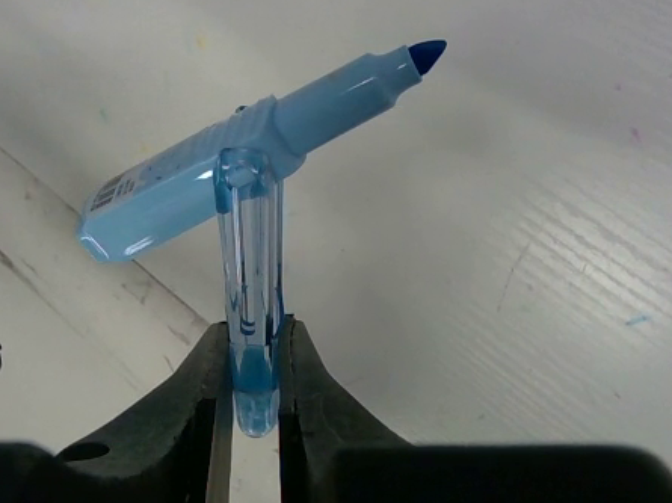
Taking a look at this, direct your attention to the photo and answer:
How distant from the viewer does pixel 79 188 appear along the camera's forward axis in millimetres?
359

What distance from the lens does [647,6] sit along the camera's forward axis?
18.4 centimetres

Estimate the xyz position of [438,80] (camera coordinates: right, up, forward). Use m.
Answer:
(0.037, 0.063, 0.223)

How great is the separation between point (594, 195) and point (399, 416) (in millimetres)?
140

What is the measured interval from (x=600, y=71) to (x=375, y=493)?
0.196 m

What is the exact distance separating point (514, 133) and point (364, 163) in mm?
62

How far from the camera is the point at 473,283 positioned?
0.246 meters

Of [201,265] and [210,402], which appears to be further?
[201,265]

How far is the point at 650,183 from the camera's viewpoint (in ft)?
0.660

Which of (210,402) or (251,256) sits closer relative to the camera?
(210,402)

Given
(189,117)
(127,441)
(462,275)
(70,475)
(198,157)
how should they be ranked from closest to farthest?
(70,475), (127,441), (198,157), (462,275), (189,117)

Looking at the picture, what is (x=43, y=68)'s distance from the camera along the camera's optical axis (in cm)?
33.8

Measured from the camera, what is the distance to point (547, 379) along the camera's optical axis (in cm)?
24.5

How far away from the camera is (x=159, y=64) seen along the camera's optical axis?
28.9 centimetres

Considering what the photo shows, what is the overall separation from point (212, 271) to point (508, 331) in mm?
158

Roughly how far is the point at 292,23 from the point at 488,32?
3.18 inches

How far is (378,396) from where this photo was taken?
0.966ft

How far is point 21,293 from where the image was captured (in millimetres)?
449

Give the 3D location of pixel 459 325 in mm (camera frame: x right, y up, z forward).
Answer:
(51, -31, 257)

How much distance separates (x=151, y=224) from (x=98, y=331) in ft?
1.055

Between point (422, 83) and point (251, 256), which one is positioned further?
point (422, 83)

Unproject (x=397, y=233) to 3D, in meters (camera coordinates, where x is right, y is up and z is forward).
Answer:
(0.026, 0.008, 0.255)

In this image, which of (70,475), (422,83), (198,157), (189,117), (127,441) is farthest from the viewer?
(189,117)
